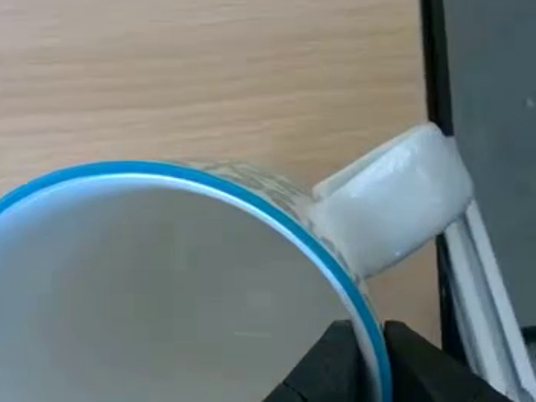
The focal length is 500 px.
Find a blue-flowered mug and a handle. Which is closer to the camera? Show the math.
Blue-flowered mug: pixel (139, 290), depth ~ 12.5 cm
Handle: pixel (392, 198), depth ~ 10.2 cm
Comparison: 10.2 < 12.5
Closer: handle
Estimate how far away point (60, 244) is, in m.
0.106
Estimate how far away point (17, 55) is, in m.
0.187
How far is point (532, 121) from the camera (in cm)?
98.6
